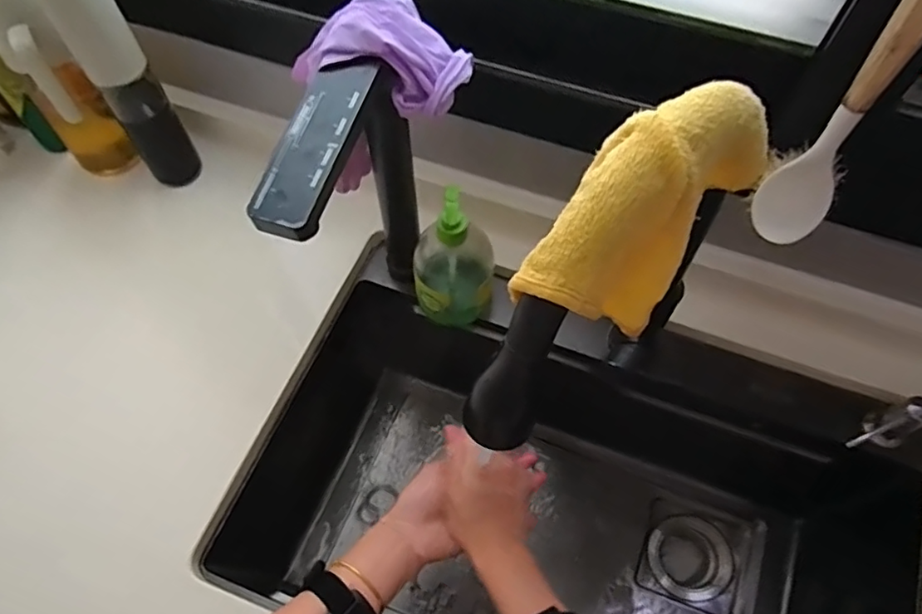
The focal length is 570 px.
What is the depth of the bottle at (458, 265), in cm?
58.8
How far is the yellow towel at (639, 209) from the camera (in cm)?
34.2
